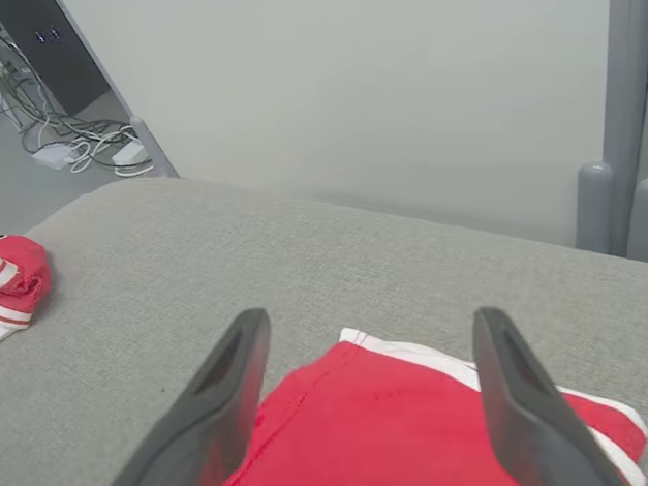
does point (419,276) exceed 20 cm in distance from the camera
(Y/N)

Y

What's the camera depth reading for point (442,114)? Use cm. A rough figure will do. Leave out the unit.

65

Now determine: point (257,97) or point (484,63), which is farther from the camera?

point (257,97)

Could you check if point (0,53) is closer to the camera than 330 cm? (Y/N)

Y

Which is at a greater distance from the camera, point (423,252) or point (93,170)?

point (93,170)

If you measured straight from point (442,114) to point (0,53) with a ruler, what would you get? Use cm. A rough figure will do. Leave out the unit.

167

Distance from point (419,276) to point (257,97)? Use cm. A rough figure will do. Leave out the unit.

60

